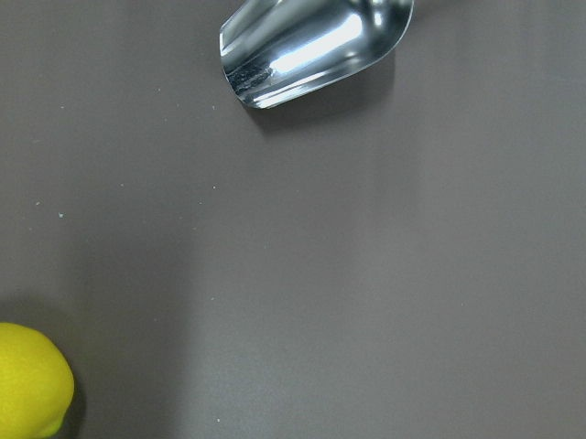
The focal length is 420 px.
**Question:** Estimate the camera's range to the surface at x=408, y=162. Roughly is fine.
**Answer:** Estimated at 34 centimeters.

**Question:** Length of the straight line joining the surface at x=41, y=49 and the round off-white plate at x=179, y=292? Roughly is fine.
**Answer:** The camera can't see the round off-white plate from here.

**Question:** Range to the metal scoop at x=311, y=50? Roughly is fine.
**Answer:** 31 centimeters, roughly.

